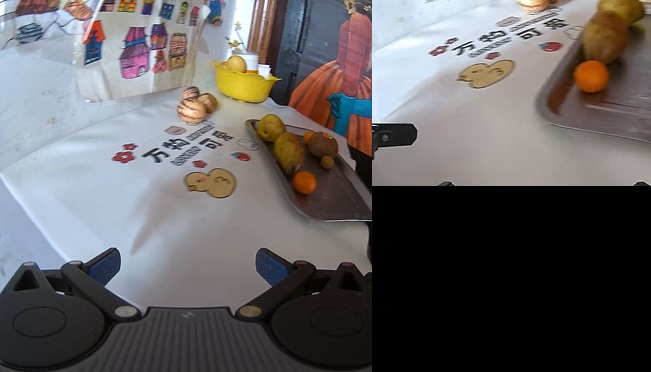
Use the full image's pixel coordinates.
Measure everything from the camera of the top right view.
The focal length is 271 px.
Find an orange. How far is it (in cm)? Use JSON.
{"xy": [591, 76], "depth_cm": 25.3}
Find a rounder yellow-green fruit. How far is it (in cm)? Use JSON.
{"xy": [620, 6], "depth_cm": 32.8}
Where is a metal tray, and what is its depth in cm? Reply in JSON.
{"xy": [649, 119], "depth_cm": 22.8}
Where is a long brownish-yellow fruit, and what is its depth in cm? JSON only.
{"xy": [605, 36], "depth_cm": 27.3}
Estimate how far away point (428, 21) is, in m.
0.474
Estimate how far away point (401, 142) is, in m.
0.196
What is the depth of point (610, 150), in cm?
21.3
